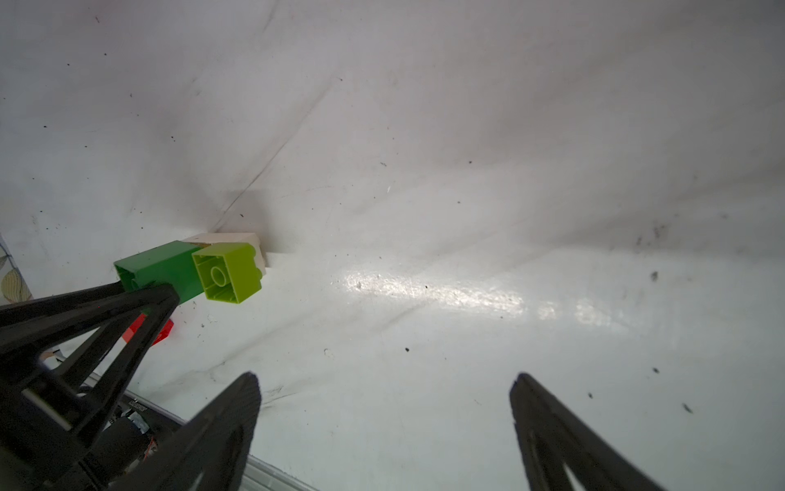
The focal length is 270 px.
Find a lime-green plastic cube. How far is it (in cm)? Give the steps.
Pixel: (230, 275)
Endpoints: (200, 282), (254, 263)
Size in pixels = sqrt((254 - 200)^2 + (282 - 263)^2) = 57 px
Actual size: about 3.8 cm
Distance from the camera = focal length * actual size / size in pixels = 270 * 3.8 / 57 = 18.0 cm
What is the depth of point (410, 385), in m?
0.191
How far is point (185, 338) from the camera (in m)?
0.303
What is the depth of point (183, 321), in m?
0.294
